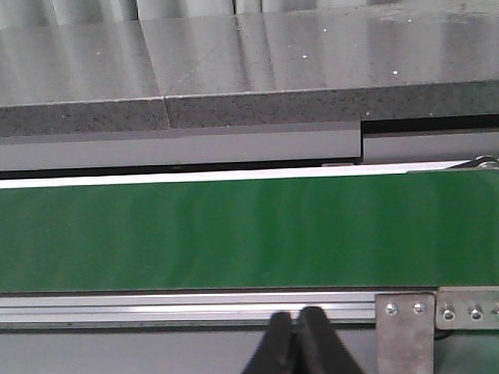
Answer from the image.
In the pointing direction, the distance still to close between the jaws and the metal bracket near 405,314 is 161 millimeters.
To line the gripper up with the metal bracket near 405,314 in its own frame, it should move 62 millimeters to the right and 92 millimeters down.
